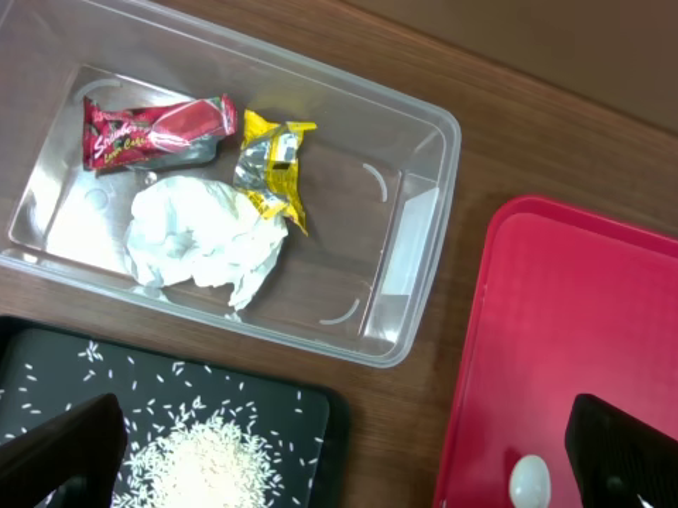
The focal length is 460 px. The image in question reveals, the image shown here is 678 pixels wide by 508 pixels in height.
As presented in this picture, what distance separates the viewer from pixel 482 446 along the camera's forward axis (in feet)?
1.292

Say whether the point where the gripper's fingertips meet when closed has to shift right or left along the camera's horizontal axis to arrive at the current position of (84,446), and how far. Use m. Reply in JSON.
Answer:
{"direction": "left", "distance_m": 0.047}

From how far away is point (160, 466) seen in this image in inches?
13.77

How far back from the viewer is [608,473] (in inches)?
3.15

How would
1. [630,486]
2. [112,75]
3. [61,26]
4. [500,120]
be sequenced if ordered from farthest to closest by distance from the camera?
1. [500,120]
2. [112,75]
3. [61,26]
4. [630,486]

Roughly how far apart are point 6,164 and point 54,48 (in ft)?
0.323

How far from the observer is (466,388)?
399mm

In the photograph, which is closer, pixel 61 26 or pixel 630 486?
pixel 630 486

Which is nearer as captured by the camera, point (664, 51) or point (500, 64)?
point (664, 51)

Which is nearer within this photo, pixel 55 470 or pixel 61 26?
pixel 55 470

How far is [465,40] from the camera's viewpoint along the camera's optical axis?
1.411ft

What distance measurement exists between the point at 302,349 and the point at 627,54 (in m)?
0.377

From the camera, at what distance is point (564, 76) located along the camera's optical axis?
17.30 inches

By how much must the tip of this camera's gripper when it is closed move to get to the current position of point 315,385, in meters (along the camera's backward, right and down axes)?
(-0.281, -0.020, 0.074)

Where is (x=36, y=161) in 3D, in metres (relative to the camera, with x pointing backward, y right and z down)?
(-0.371, -0.243, -0.074)

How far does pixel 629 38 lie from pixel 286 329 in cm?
37.4

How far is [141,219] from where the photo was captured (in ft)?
1.141

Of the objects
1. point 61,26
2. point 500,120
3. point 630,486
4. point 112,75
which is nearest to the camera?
point 630,486

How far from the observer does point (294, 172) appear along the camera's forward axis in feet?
1.195

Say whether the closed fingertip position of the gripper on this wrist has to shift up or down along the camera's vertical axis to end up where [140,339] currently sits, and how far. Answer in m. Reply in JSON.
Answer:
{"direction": "down", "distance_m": 0.033}

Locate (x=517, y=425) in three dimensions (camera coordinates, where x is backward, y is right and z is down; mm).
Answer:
(-401, 159, 152)

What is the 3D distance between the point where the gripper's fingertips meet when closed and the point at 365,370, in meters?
0.300

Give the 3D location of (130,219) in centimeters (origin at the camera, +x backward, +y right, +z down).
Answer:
(-37.5, -16.9, -2.8)

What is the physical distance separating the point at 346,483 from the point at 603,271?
0.309 meters

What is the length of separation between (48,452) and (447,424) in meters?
0.367

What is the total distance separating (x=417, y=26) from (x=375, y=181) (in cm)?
15.9

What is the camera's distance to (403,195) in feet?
1.347
